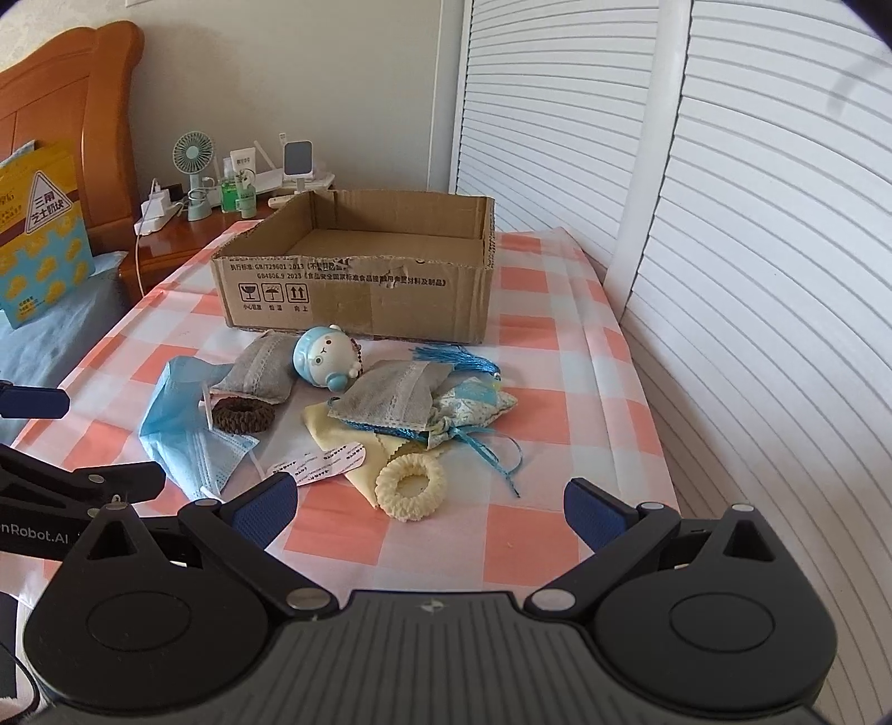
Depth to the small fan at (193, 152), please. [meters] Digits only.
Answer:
0.718
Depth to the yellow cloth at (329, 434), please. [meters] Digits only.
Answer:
0.276
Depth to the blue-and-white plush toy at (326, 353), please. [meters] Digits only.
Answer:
0.294
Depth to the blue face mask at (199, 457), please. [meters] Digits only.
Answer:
0.238
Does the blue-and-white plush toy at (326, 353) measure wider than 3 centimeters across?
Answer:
Yep
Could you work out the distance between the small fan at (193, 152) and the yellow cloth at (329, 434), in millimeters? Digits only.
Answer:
849
